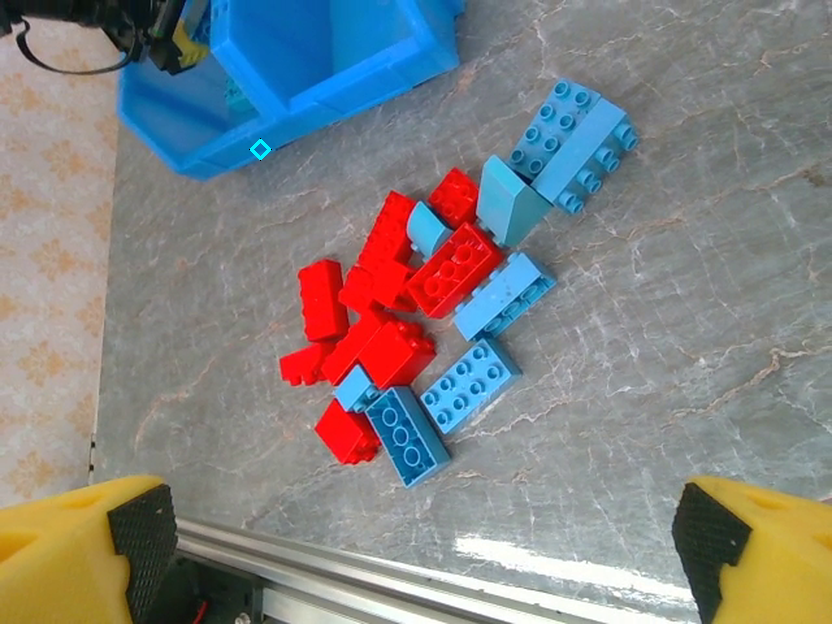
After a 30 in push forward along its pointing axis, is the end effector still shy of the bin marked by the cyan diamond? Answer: No.
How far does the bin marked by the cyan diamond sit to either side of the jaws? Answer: Left 5.8 in.
